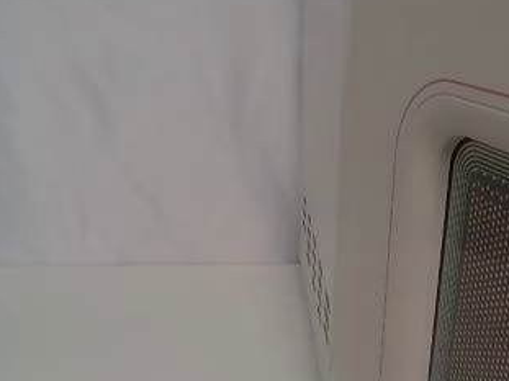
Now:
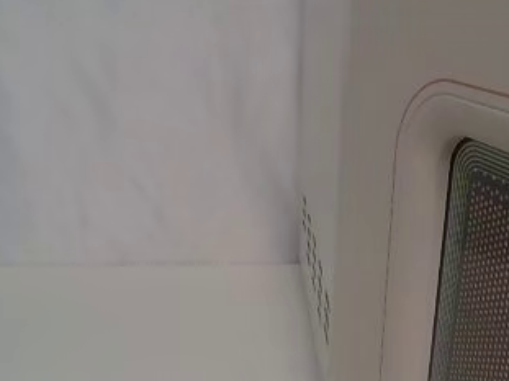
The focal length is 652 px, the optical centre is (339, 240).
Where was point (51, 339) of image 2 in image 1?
[51, 340]
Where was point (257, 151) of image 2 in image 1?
[258, 152]
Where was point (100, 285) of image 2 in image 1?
[100, 286]
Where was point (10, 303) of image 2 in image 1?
[10, 303]
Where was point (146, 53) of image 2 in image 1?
[147, 53]
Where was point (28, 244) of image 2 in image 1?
[29, 244]
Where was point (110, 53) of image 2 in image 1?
[111, 53]
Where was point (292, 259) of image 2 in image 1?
[292, 260]
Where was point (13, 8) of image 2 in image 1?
[14, 9]
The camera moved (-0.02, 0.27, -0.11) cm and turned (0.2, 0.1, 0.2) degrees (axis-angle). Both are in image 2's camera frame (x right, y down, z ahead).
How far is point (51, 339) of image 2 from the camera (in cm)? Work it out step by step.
In image 1: (51, 340)
Lens distortion: small
With the camera's turn undone = (51, 340) rotated by (-0.2, -0.1, -0.2) degrees = (50, 343)
Parallax in y = 343 - 339 = 4 px, too small to triangulate
Estimated depth ~ 45.4 cm
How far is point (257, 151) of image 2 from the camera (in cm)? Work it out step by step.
In image 1: (258, 152)
Lens distortion: small
With the camera's turn undone = (258, 152) rotated by (-0.2, -0.1, -0.2) degrees = (257, 155)
Parallax in y = 155 - 151 = 4 px, too small to triangulate
Estimated depth ~ 54.4 cm
